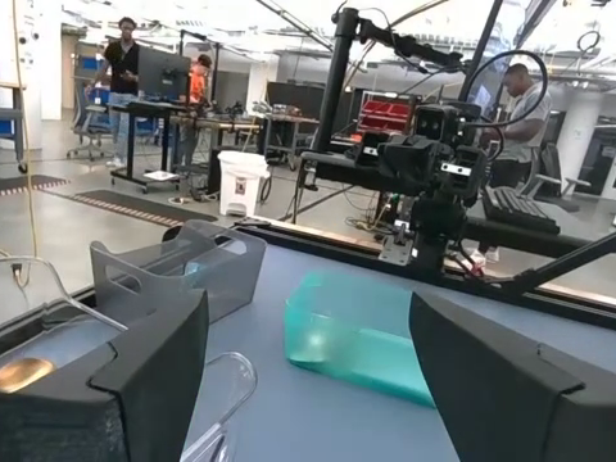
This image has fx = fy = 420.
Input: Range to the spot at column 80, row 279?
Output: 2.37 meters
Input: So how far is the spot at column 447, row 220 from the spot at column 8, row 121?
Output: 5.08 meters
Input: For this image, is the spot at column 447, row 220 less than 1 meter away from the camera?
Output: Yes
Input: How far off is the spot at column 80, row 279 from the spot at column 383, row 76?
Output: 3.68 meters
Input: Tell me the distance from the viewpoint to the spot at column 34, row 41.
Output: 4.91 meters
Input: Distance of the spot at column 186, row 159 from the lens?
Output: 5.09 meters
